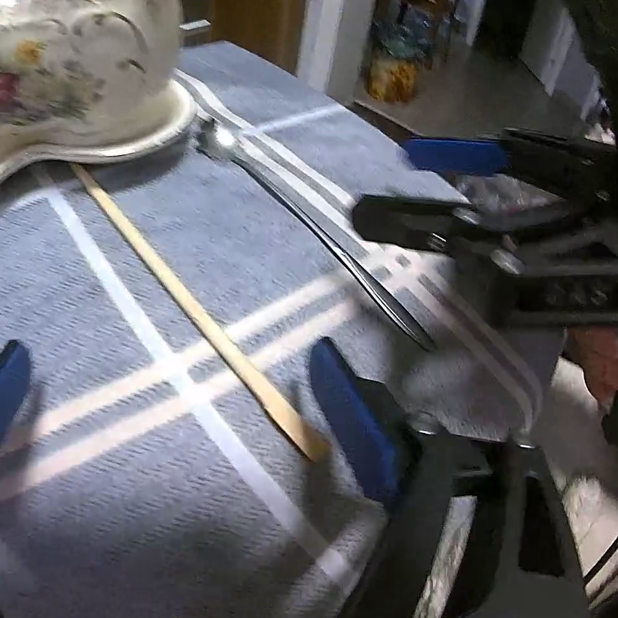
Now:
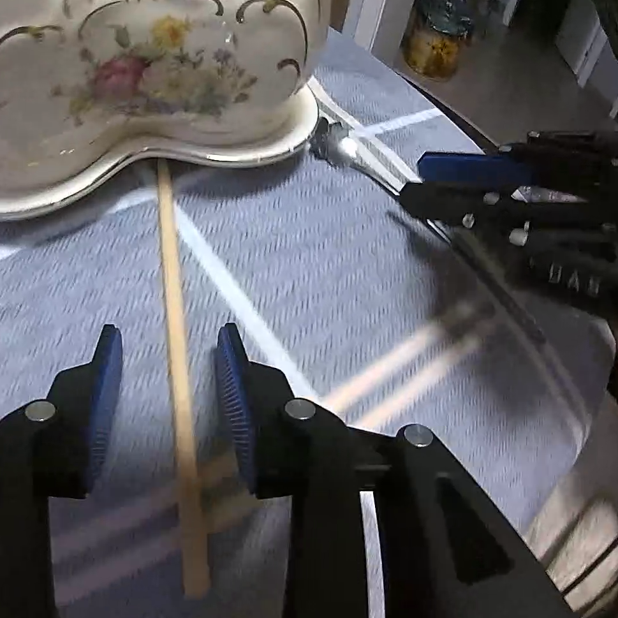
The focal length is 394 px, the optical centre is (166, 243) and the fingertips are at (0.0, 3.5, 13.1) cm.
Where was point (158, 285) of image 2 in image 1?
[44, 263]
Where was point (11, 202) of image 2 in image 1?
out of view
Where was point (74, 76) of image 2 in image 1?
out of view
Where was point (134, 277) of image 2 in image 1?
[25, 258]
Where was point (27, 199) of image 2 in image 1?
out of view
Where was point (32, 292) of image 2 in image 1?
out of view
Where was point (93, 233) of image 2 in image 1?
out of view
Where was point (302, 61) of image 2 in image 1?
[144, 62]
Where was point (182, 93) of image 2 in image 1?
[48, 100]
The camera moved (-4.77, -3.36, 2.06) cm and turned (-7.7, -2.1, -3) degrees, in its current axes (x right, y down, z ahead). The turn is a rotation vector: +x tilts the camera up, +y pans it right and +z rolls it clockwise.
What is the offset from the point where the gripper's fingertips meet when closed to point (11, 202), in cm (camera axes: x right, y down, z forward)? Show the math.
Same point in image 1: out of view, so can't triangulate
Depth by eye ≈ 14.5 cm
Right of the camera ≈ -6.1 cm
Down from the camera ≈ -1.6 cm
From the fingertips = (right, down, depth) - fingertips = (-6.1, -1.6, 14.5) - (0.0, 3.5, 13.1) = (-6.1, -5.1, 1.4) cm
Would closing now pinch that exact spot? no
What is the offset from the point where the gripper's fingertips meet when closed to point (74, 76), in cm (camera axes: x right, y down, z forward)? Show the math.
Same point in image 1: out of view, so can't triangulate
Depth by eye ≈ 11.1 cm
Right of the camera ≈ -2.8 cm
Down from the camera ≈ -5.1 cm
From the fingertips = (right, down, depth) - fingertips = (-2.8, -5.1, 11.1) - (0.0, 3.5, 13.1) = (-2.8, -8.6, -2.0) cm
Would closing now pinch that exact spot? no
